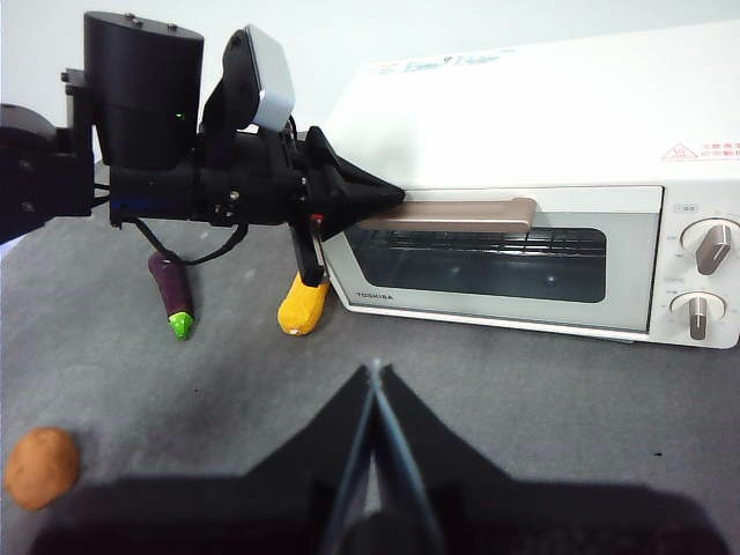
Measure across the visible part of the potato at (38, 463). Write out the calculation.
Real span: about 7.2 cm
Opposite edges: (21, 438), (61, 495)
Span in the image = sqrt((61 - 21)^2 + (495 - 438)^2) = 70 px
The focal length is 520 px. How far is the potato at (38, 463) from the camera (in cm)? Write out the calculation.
Distance from the camera = focal length * real span / span in the image = 520 * 7.2 / 70 = 53.5 cm
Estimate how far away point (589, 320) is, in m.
0.458
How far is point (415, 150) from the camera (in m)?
0.427
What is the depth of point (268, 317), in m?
0.631
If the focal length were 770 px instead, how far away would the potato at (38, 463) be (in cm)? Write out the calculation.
Distance from the camera = focal length * real span / span in the image = 770 * 7.2 / 70 = 79.2 cm
